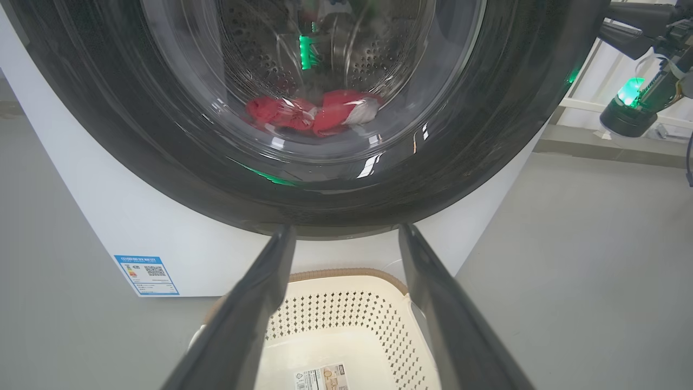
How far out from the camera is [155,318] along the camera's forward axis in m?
0.43

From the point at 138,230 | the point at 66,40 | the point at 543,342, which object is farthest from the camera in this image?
the point at 543,342

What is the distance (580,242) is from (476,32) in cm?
76.7

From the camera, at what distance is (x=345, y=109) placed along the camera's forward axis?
1.135ft

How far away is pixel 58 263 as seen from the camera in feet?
1.57

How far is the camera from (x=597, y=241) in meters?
0.73

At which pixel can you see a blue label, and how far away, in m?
(146, 274), 0.401 m

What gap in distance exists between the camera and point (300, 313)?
0.41 m

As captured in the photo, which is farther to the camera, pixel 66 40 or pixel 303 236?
pixel 303 236

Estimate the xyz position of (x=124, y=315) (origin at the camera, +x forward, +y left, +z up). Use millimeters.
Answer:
(426, 380, -212)

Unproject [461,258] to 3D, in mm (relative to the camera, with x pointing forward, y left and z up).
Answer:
(456, -197, -119)

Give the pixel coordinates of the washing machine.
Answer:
[108, 217]

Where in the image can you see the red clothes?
(319, 113)

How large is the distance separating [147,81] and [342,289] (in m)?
0.35

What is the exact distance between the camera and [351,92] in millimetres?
339

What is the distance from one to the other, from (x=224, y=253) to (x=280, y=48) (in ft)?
0.95

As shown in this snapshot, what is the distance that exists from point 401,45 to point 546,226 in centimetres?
74.2

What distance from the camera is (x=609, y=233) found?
762mm

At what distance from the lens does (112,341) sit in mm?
392

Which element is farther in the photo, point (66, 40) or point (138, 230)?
point (138, 230)
